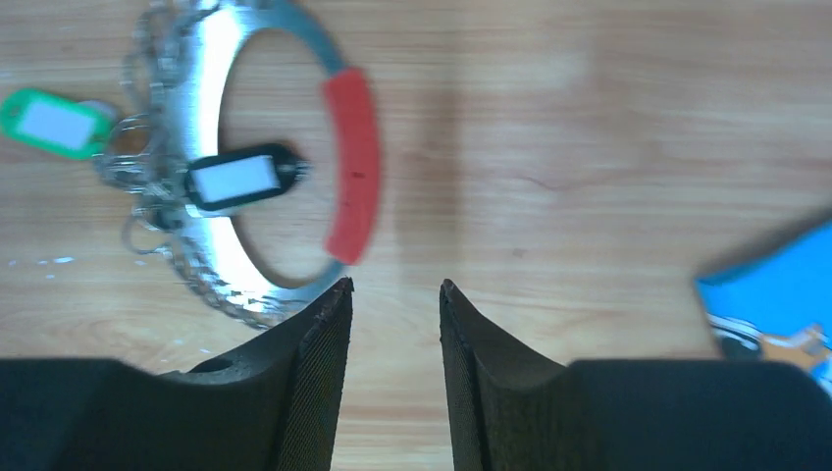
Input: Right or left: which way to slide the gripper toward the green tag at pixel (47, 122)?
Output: left
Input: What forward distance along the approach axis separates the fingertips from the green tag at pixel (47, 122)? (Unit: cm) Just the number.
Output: 6.1
